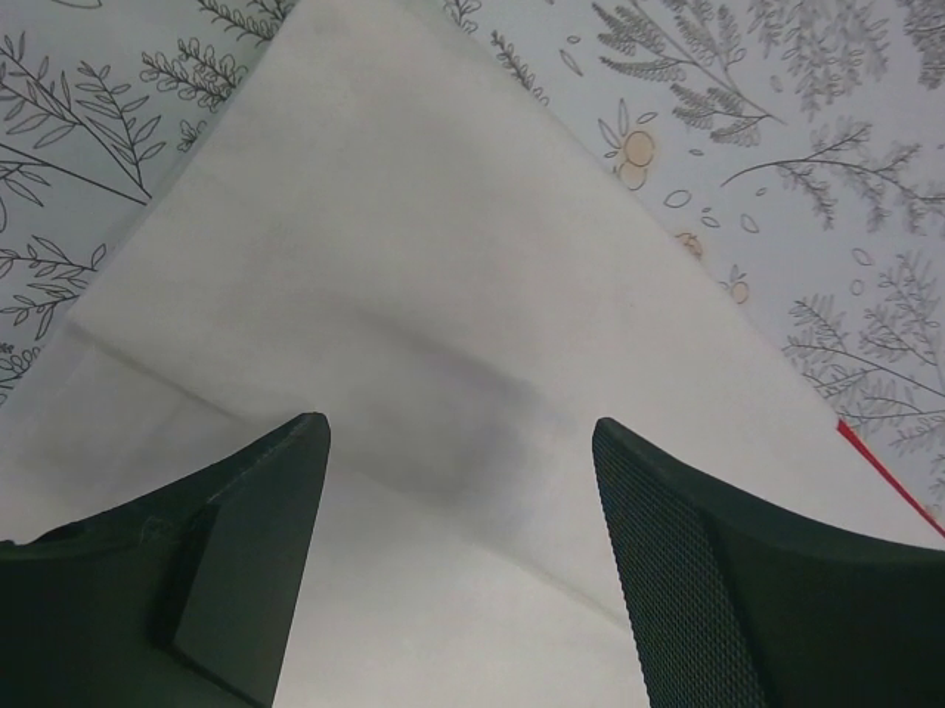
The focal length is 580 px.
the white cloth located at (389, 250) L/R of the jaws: left
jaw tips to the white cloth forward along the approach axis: 4.4 centimeters
